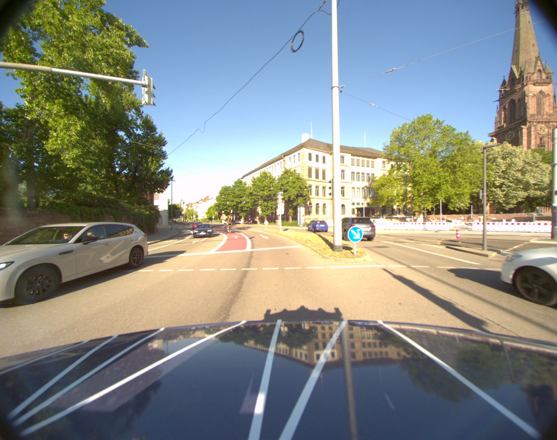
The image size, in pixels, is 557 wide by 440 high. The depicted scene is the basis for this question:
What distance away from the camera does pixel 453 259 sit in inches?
308

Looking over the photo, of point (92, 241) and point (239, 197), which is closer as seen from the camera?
point (92, 241)

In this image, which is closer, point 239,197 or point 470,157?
point 470,157

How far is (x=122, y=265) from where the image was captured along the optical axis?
6.34 metres

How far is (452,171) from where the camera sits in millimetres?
37108

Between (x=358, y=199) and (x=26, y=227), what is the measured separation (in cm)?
5699

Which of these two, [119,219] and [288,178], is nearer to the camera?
[119,219]

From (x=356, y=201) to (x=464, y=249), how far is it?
45815mm

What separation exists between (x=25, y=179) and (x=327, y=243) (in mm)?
17216

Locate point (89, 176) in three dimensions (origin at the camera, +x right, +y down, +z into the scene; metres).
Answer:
(-22.33, -5.41, 23.02)

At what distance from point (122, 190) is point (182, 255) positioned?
20.3 meters

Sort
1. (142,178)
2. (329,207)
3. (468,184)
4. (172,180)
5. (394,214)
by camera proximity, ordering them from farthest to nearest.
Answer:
(394,214), (329,207), (468,184), (172,180), (142,178)

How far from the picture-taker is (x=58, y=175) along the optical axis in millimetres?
11759

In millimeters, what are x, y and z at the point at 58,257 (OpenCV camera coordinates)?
(-5092, 808, 4510)

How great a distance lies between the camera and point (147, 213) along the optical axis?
21239mm

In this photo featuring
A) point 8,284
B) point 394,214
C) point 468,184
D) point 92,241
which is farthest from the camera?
point 394,214

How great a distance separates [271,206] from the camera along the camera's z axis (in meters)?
52.7

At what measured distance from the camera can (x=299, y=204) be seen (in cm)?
4352

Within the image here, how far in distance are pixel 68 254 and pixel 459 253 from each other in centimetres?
1438

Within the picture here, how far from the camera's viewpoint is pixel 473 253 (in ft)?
28.4

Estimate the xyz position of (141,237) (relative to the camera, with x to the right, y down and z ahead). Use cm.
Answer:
(-528, 58, 744)

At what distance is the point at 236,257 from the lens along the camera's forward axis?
29.2 ft

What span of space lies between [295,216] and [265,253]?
4163 centimetres
